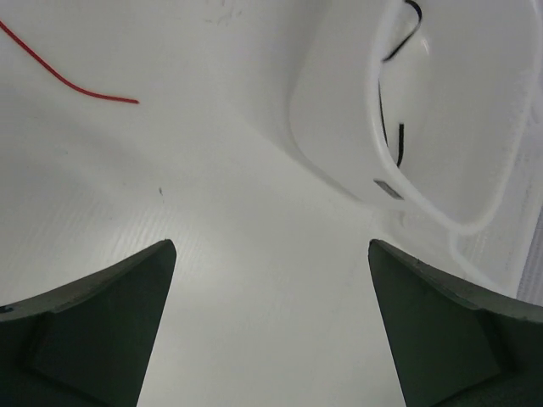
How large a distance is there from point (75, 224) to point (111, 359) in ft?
0.743

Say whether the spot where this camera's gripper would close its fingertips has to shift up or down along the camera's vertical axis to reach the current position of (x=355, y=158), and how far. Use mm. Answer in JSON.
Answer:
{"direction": "up", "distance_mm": 66}

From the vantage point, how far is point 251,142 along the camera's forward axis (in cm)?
37.2

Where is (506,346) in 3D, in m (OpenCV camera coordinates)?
(0.043, 0.026, 0.061)

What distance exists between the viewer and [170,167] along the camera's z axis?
1.063ft

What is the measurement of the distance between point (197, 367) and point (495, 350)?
1.139ft

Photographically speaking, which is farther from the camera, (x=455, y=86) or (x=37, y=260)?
(x=455, y=86)

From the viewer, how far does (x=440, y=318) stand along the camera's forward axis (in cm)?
8.5

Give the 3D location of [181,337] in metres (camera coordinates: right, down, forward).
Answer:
(-0.095, 0.134, 0.343)

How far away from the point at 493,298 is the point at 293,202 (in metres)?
0.332

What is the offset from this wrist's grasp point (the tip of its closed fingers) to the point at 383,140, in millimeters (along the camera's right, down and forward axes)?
(93, -74, 128)

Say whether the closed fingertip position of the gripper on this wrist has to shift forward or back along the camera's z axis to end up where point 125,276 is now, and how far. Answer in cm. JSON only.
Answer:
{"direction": "back", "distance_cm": 4.7}

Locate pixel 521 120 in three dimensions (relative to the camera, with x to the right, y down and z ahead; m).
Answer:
(0.325, -0.115, 0.431)

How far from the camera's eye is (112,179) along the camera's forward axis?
0.970 feet

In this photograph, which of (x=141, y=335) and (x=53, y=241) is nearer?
(x=141, y=335)

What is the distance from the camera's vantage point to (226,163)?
35.7 centimetres

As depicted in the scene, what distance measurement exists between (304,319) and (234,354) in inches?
4.10

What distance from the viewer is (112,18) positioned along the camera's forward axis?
286 millimetres

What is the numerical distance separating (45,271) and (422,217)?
0.378m

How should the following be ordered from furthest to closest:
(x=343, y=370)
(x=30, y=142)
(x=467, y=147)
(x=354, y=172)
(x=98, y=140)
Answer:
(x=343, y=370), (x=467, y=147), (x=354, y=172), (x=98, y=140), (x=30, y=142)

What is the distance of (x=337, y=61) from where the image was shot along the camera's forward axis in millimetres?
303

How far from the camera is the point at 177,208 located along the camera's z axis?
33.1 centimetres

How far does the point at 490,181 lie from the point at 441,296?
40.6 cm

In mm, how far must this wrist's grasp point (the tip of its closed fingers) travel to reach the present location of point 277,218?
251

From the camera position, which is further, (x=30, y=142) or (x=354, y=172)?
(x=354, y=172)

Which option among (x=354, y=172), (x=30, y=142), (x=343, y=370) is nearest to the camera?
(x=30, y=142)

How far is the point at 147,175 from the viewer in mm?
312
